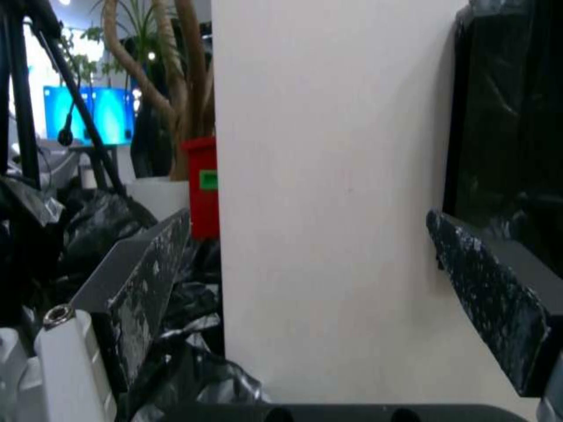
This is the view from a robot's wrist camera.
distance to the point at (291, 303) minus distance to the point at (451, 61): 0.13 meters
the point at (410, 250) depth from viewpoint: 0.51 meters
the point at (509, 200) → the point at (451, 61) length: 0.19 meters
z offset the point at (173, 39) from the point at (509, 200): 0.60 meters
the point at (86, 224) camera range: 0.60 meters
